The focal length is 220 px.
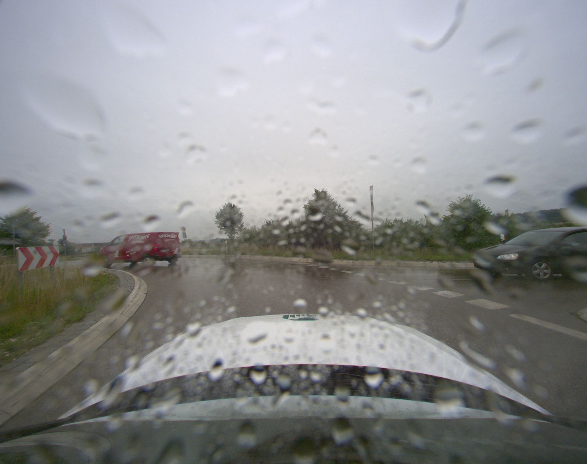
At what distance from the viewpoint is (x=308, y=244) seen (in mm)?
20178

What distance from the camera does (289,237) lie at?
22470mm

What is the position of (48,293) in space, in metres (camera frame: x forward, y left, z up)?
(4.48, 5.08, -1.26)

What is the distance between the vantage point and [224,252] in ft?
59.5

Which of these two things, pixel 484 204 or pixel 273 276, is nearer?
pixel 273 276

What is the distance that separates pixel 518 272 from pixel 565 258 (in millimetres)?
1160

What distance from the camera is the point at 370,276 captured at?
727 cm

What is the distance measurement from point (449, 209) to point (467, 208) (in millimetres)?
1220

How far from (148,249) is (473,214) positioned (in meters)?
21.1

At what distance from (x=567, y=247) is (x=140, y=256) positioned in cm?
1721

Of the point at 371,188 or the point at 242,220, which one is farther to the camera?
the point at 242,220

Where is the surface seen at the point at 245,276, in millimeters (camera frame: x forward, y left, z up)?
(7933, 1897, -1650)

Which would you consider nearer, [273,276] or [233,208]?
[273,276]

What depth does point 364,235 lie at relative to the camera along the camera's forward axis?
20.4 meters

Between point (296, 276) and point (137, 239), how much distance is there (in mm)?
10104

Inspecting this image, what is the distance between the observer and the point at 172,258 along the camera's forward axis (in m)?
12.3

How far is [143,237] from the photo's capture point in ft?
40.1

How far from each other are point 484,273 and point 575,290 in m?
2.24

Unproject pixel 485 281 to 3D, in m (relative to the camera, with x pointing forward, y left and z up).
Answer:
(6.29, -5.37, -1.42)

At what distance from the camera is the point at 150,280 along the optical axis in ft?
26.1

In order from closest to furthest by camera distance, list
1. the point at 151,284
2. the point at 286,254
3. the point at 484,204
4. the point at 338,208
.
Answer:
1. the point at 151,284
2. the point at 286,254
3. the point at 484,204
4. the point at 338,208

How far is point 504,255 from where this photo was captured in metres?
6.57

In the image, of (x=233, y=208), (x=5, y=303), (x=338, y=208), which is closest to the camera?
(x=5, y=303)
